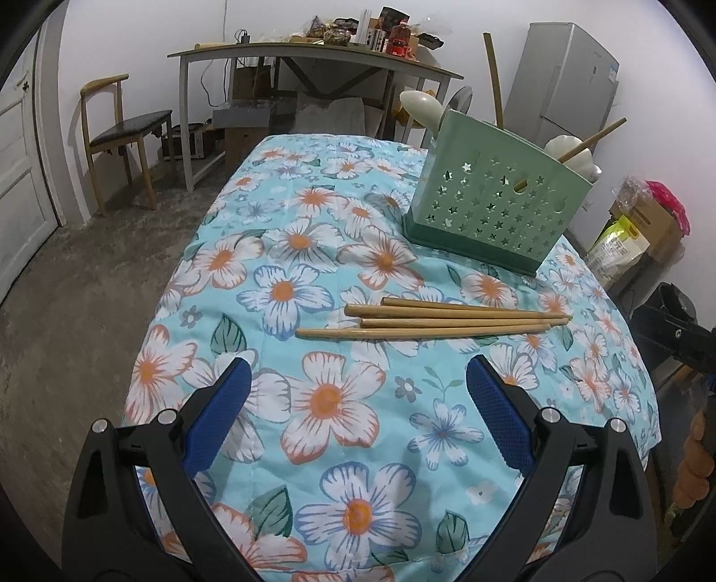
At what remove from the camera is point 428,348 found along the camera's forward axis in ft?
0.619

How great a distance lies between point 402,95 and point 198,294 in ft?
0.870

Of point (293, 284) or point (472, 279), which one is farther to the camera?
point (472, 279)

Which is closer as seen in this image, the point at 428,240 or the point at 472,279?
the point at 472,279

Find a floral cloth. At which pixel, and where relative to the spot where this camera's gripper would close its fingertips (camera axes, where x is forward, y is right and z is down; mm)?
(287, 251), offset (86, -59, -62)

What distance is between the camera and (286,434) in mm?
129

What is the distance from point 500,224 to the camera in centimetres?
26.0

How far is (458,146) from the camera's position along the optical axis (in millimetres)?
207

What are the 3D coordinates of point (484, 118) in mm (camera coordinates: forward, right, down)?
(1872, 1073, -1426)

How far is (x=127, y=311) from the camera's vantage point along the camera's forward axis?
2.093 feet

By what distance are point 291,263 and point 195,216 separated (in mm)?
1074

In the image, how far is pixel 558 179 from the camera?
208 mm

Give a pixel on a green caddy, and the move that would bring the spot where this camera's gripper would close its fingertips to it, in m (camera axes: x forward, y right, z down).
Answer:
(492, 202), offset (0.111, 0.132, -0.117)

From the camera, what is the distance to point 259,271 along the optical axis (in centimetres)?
19.7

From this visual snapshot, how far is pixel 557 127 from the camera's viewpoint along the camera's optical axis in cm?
134.7

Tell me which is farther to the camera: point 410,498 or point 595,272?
point 595,272

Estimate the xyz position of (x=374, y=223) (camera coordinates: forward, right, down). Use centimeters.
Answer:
(25.7, 1.4, -5.9)

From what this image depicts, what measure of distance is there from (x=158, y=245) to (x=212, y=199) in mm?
378

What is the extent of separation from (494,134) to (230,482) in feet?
1.016
